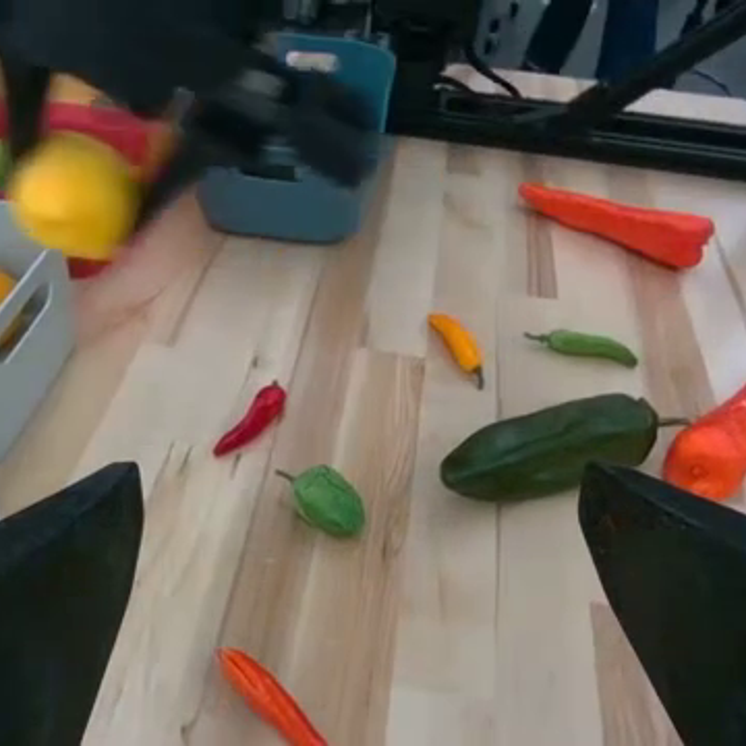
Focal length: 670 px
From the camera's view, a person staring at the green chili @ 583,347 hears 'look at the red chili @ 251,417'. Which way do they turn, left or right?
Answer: left
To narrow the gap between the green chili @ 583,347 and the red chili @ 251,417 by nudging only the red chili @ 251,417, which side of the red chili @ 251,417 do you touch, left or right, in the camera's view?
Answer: left
